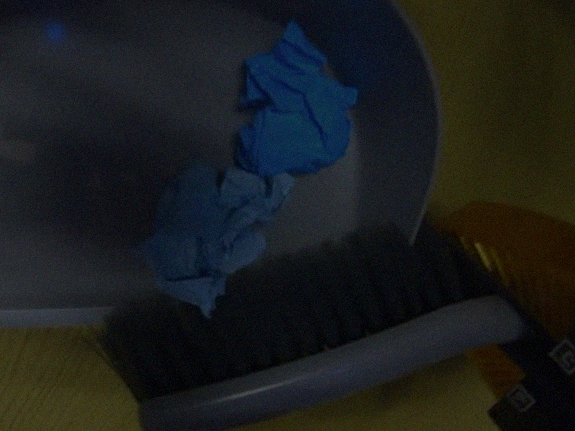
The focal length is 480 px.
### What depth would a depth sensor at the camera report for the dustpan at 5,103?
0.122 m.

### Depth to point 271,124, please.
Point 271,124 sits about 0.153 m away.

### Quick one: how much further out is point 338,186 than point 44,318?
About 0.030 m.

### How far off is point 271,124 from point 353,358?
Roughly 0.089 m.

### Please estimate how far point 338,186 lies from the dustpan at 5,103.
I'd say 0.120 m.

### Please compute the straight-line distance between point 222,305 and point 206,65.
Best guess: 0.093 m.

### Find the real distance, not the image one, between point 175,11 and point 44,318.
0.125 m

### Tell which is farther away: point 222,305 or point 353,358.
Point 222,305 is the more distant one.

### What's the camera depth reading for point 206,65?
Roughly 0.143 m.

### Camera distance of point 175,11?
Roughly 0.132 m.

